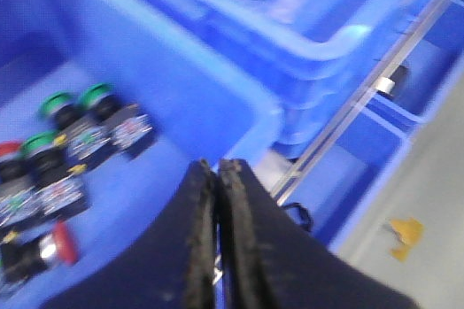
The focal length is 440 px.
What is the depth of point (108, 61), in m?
0.41
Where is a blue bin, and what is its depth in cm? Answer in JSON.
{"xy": [29, 24], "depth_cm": 46.6}
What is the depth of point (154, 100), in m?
0.39
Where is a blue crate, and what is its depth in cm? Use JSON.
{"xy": [340, 188], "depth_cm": 100.3}
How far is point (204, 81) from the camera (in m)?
0.31
